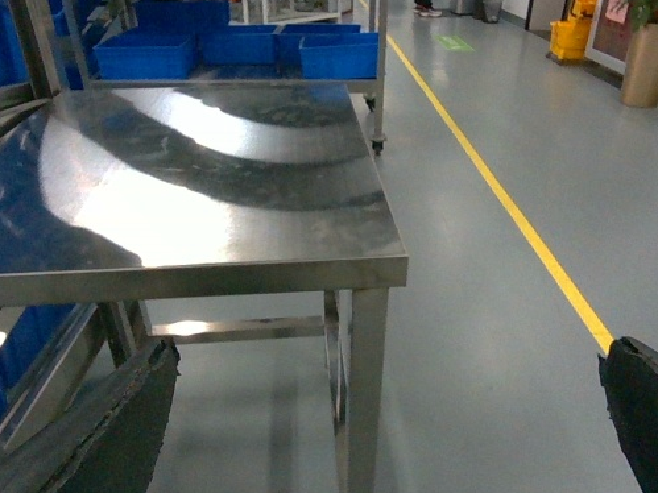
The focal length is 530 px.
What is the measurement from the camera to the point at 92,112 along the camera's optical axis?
0.898 meters

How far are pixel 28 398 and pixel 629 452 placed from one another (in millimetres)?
1138

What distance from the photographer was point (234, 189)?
2.114 ft

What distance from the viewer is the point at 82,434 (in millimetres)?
73

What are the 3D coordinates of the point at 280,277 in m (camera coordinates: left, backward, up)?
(0.046, -0.509, -0.030)

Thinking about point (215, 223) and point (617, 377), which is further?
point (215, 223)

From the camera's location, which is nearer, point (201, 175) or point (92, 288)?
point (92, 288)

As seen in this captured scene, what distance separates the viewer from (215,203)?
61.3 centimetres

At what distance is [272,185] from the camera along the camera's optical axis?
65.0 cm

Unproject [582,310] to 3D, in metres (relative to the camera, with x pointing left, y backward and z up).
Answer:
(-0.815, -1.688, -0.206)

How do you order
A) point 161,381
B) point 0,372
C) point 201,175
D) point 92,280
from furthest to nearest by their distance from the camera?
point 0,372 > point 201,175 > point 92,280 > point 161,381

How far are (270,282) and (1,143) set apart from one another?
535 millimetres

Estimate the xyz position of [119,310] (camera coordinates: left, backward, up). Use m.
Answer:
(0.485, -1.238, -0.148)

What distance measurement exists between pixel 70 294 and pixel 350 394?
32.5cm

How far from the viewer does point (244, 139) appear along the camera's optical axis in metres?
0.788

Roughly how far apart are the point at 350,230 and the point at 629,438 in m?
0.465

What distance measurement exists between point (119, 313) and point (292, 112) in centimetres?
67.1

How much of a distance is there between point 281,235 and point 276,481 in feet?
2.750

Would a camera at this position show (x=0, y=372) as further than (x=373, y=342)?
Yes

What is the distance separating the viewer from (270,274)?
50.7cm

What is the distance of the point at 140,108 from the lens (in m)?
0.910

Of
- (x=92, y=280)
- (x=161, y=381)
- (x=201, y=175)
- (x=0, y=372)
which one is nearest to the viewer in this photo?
(x=161, y=381)

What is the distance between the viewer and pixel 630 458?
0.092 meters
